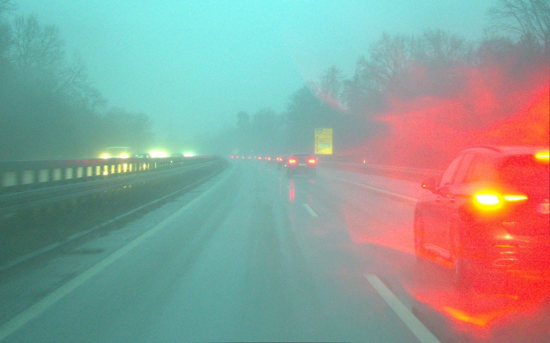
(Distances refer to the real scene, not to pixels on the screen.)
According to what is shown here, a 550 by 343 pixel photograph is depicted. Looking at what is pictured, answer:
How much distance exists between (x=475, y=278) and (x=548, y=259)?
67 cm

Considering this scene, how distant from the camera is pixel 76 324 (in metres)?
8.85

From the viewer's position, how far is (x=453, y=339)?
7856mm

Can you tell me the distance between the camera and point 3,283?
11.2m

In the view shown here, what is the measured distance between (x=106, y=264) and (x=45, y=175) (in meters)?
6.24

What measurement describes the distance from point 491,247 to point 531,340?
2.93 feet

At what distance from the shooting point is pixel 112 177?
89.0 ft

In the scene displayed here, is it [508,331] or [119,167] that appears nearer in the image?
[508,331]

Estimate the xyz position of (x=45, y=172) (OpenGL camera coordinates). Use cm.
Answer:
(-441, -8, -1902)

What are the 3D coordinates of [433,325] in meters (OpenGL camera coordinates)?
(1.36, -1.33, -8.33)

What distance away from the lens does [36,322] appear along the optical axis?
8937 millimetres

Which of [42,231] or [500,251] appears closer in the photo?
[500,251]

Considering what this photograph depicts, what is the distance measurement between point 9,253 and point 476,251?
22.5 ft

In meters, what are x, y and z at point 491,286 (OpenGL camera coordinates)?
(2.00, -1.08, -9.00)

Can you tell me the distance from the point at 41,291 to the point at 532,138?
5.39m

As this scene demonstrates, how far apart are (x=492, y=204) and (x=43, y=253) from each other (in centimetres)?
732

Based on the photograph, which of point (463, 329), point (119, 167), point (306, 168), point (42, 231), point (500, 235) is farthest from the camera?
point (306, 168)

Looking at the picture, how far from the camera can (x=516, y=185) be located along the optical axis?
911 cm

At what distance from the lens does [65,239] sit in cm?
1586

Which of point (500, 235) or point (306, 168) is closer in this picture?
point (500, 235)

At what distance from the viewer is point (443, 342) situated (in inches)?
314

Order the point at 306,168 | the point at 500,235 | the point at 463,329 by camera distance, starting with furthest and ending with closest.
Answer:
1. the point at 306,168
2. the point at 500,235
3. the point at 463,329

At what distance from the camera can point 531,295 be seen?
8.96 metres
